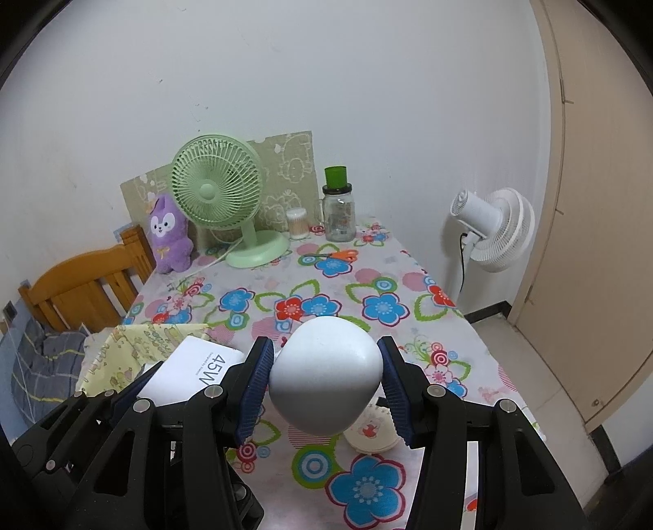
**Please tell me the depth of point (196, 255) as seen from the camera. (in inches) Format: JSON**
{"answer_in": 26.8}

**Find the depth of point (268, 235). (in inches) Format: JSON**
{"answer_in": 26.1}

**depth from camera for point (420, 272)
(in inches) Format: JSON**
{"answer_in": 19.4}

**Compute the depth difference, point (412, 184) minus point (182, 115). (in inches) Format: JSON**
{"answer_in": 9.4}

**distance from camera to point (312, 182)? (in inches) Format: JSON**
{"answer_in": 26.6}

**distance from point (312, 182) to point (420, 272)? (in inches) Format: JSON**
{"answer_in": 15.5}

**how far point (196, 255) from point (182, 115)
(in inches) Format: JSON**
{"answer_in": 16.3}

